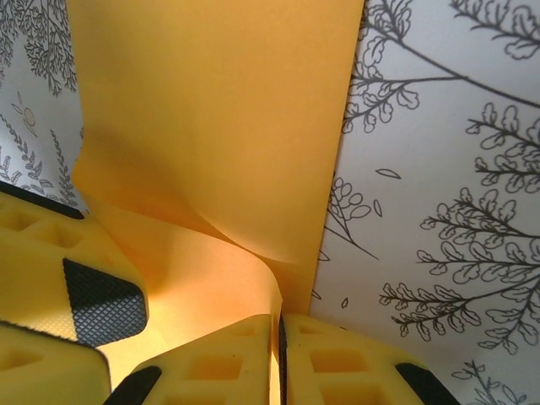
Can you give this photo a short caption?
Robot gripper above a leafy-patterned surface
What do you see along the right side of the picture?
It is a pale surface printed with dark line drawings of leafy branches.
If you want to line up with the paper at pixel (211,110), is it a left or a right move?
Left
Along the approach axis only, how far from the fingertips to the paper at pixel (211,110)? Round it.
2 cm
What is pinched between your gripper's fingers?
An orange-yellow sheet
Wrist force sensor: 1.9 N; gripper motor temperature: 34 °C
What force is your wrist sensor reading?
My wrist force sensor is reading 1.9 N.
